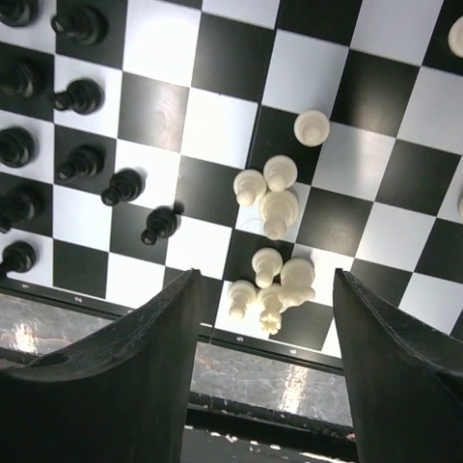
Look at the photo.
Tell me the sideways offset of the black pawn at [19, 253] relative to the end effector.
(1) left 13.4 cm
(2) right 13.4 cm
1
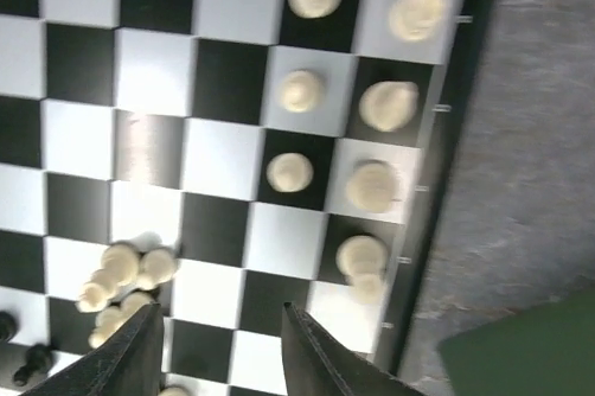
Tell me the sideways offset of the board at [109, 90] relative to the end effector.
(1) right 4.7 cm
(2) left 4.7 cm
2
